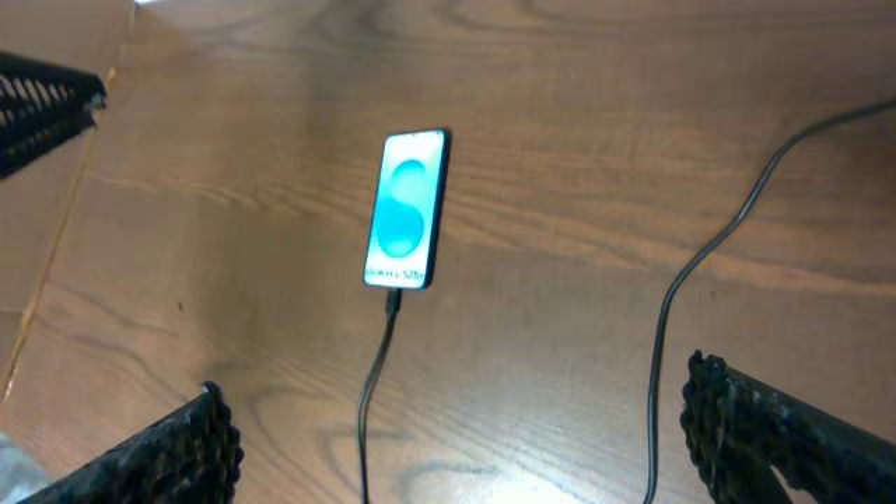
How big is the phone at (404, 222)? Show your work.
True span ≈ 15.7 cm
Opposite edges: (396, 287), (417, 132)
Span in pixels = √((417 - 396)² + (287 - 132)²) = 156 px
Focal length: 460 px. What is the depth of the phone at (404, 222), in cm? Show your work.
Depth = focal length × true span / span in pixels = 460 × 15.7 / 156 = 46.3 cm
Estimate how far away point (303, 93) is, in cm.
56.7
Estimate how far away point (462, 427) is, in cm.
38.1
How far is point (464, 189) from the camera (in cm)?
42.8
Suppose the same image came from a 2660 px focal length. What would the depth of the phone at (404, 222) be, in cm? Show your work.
Depth = focal length × true span / span in pixels = 2660 × 15.7 / 156 = 267.7 cm
